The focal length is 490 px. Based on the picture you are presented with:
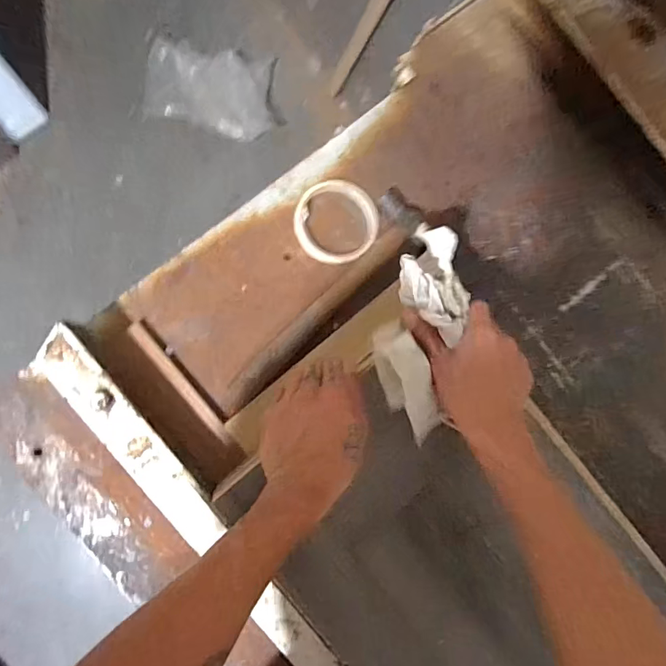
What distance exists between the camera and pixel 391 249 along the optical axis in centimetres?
53.6

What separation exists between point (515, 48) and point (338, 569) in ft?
1.986

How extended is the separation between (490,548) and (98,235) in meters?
1.223

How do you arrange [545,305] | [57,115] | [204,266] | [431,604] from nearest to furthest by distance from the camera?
[431,604], [204,266], [545,305], [57,115]

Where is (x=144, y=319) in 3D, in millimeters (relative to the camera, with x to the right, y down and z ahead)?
(-197, -14, 514)

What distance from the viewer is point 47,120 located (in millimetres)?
1279

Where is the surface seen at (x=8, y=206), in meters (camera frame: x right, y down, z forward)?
(-0.819, -0.321, 1.245)

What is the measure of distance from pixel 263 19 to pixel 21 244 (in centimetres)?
89.3

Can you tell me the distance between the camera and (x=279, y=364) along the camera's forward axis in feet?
1.708

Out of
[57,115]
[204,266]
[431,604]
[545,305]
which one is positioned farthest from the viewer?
[57,115]

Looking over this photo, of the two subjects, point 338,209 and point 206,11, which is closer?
point 338,209

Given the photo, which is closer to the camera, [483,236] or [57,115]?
[483,236]

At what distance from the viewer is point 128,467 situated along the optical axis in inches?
19.16

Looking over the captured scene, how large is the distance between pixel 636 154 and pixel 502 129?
19.1cm

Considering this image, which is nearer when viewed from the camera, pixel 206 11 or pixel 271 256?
pixel 271 256

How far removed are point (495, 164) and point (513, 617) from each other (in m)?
0.467

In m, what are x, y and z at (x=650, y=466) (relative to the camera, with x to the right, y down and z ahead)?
(0.372, 0.157, 0.578)

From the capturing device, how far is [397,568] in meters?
0.451

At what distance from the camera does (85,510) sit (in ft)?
1.624

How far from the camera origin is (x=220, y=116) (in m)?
1.289

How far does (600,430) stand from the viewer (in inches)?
22.47

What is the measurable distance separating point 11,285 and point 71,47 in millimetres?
653

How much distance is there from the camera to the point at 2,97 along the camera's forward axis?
1.170 meters
